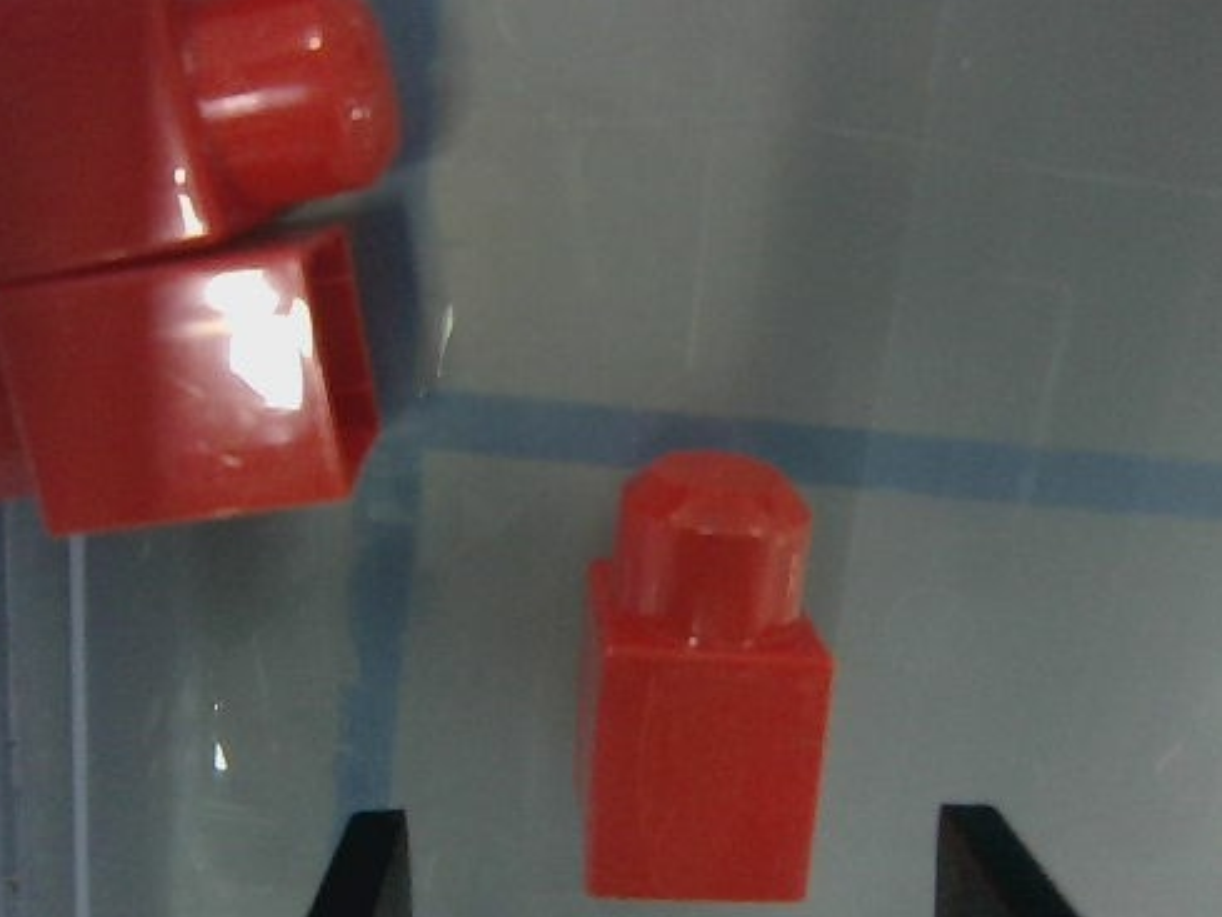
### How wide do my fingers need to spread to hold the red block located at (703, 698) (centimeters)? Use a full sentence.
Width-wise, the red block located at (703, 698) comes in at 3.2 cm.

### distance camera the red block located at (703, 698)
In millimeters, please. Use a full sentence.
In camera coordinates, the red block located at (703, 698) has a depth of 150 mm.

